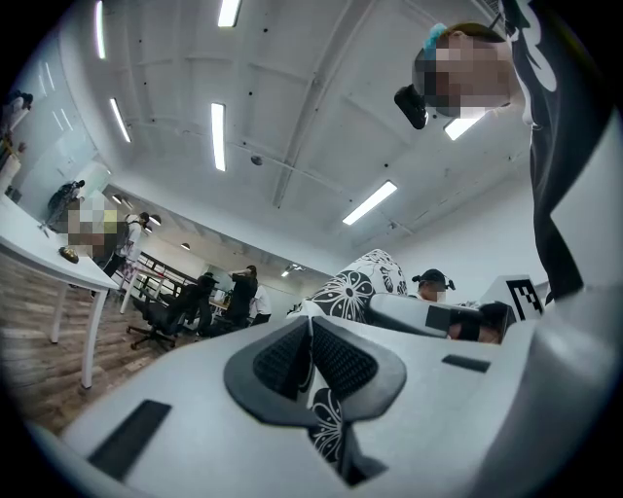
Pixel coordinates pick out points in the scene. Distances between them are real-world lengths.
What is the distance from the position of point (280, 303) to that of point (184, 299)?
4.94 meters

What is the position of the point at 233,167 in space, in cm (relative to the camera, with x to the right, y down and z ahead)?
(-183.4, -186.6, 297.8)

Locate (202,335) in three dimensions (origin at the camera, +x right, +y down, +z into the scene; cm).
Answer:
(-154.7, 126.8, 163.2)

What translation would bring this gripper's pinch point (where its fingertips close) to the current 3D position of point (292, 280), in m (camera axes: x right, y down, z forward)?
(-0.824, 1.435, 6.202)

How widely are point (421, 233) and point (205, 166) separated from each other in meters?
5.38

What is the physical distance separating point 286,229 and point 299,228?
1.100 ft

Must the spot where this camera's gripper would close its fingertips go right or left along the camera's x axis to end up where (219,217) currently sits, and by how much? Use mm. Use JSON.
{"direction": "left", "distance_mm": 2123}

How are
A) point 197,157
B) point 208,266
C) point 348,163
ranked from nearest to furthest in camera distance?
point 348,163, point 197,157, point 208,266

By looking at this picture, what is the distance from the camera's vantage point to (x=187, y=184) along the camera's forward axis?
2921 millimetres

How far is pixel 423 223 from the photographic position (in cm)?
262.2

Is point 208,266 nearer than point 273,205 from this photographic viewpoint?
No

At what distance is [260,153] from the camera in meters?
2.54

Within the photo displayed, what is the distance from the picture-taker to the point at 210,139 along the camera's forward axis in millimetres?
2365

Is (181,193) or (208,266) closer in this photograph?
(181,193)

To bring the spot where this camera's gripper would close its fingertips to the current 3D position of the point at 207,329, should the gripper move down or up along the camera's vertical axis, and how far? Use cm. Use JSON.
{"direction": "down", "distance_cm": 111.8}

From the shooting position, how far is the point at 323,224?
3945 mm

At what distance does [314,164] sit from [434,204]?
2399 millimetres

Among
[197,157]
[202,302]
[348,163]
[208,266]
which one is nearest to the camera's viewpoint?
[202,302]

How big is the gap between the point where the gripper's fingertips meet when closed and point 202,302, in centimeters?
238.3

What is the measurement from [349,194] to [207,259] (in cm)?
600.6

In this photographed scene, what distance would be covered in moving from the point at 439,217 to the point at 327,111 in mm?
2786

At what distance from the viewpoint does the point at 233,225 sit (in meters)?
3.11

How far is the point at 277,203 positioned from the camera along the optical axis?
357.4 centimetres

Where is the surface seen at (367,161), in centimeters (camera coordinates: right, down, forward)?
(94.1, -142.2, 216.7)

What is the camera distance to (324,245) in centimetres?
383.7

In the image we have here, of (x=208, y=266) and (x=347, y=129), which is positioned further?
(x=208, y=266)

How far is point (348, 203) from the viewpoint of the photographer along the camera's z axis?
121.36 inches
